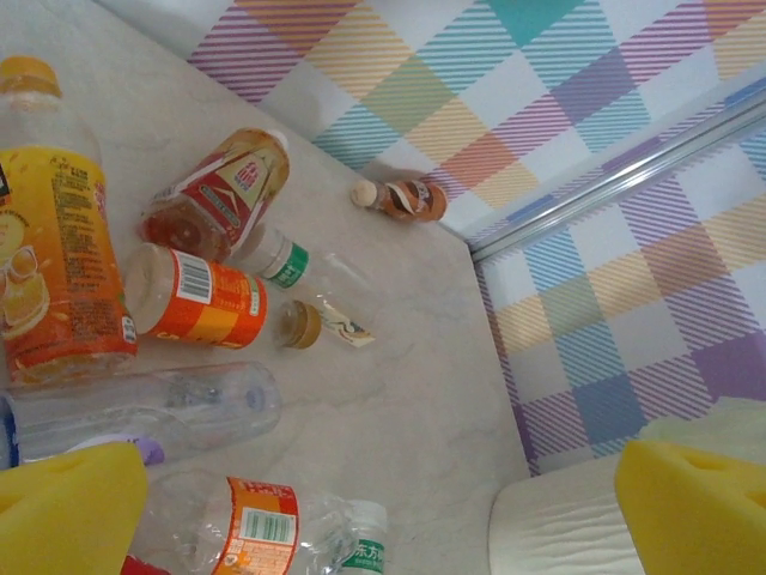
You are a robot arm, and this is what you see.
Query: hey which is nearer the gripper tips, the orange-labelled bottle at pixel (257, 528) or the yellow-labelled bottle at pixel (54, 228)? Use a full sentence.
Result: Looking at the orange-labelled bottle at pixel (257, 528) and the yellow-labelled bottle at pixel (54, 228), the one closer to the robot's fingers is the orange-labelled bottle.
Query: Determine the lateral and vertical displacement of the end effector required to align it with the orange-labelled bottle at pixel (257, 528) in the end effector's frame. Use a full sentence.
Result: The in-plane displacement from the gripper axis to the orange-labelled bottle at pixel (257, 528) amounts to 0.066 m left and 0.160 m down.
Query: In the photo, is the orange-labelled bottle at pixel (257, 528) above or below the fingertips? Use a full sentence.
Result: The orange-labelled bottle at pixel (257, 528) appears below the fingertips in the photo.
